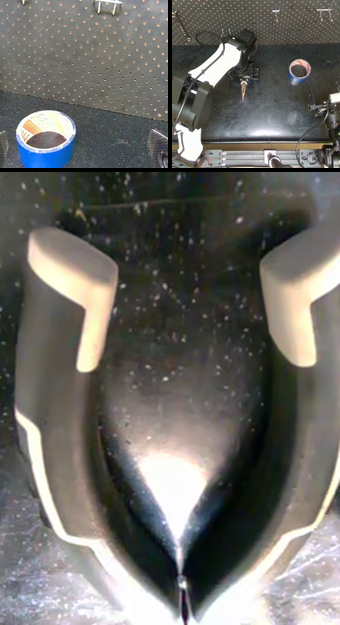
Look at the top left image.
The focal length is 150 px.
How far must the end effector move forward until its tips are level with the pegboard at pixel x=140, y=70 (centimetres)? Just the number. 22.9
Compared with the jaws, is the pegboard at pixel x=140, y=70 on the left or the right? right
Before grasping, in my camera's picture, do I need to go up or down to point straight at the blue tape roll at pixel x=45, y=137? down
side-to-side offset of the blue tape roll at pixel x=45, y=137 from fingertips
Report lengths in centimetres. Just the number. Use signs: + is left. +6.2
